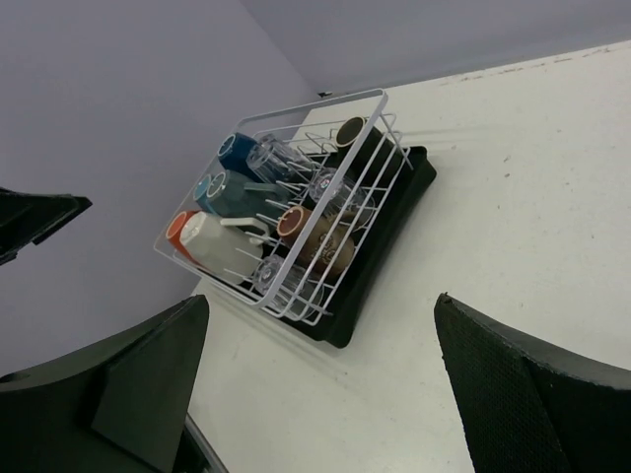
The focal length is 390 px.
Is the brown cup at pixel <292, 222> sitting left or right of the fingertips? left
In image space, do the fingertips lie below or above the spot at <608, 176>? below
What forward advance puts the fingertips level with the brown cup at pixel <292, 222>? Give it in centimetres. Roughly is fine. 22
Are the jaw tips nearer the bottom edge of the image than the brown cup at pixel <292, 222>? yes
